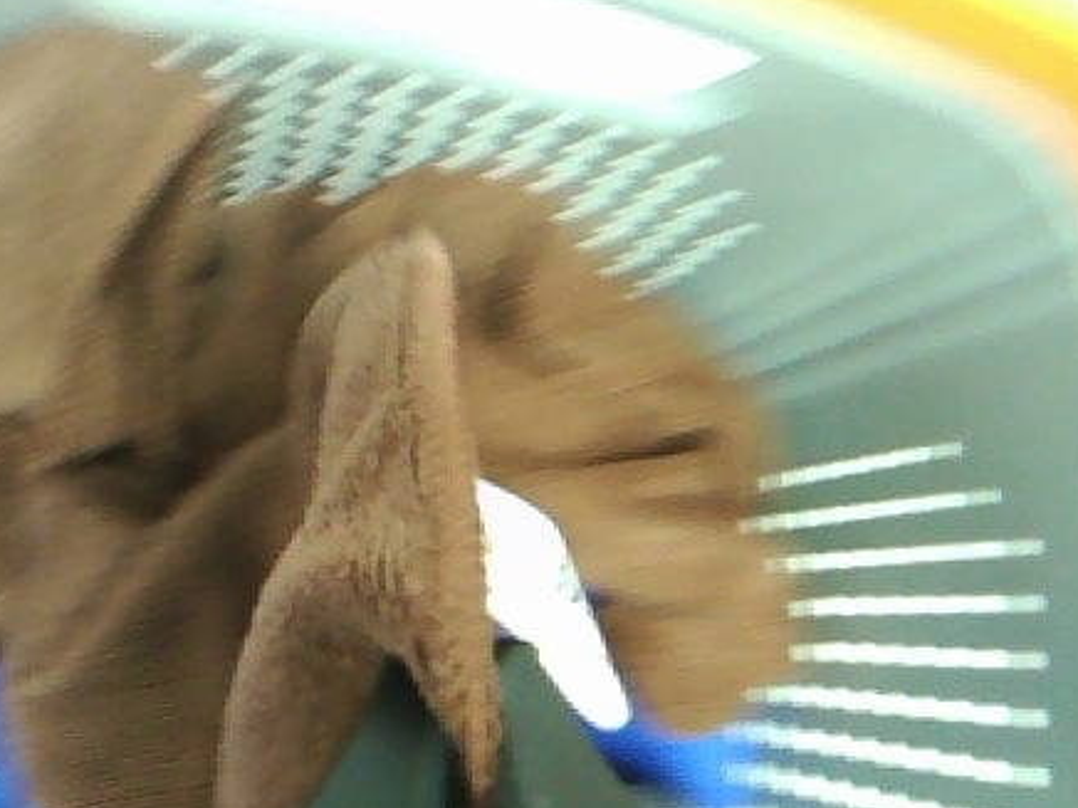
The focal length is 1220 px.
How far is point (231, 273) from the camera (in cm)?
25.1
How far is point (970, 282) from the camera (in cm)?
23.6
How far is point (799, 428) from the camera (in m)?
0.295
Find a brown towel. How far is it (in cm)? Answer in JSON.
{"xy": [82, 512], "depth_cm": 22.3}
